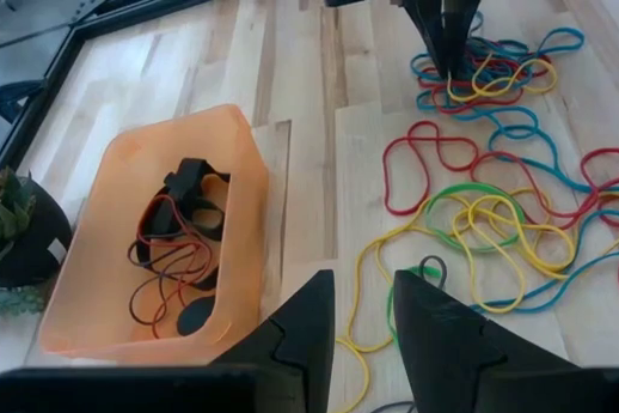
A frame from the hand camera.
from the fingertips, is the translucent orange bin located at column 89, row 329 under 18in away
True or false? true
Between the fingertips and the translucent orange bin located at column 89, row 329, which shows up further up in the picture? the fingertips
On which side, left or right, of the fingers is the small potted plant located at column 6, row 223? left
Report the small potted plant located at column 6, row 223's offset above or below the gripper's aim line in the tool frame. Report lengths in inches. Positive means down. 1.9
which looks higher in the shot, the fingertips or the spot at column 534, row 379 the fingertips
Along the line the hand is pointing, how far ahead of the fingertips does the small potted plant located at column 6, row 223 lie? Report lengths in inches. 7.0
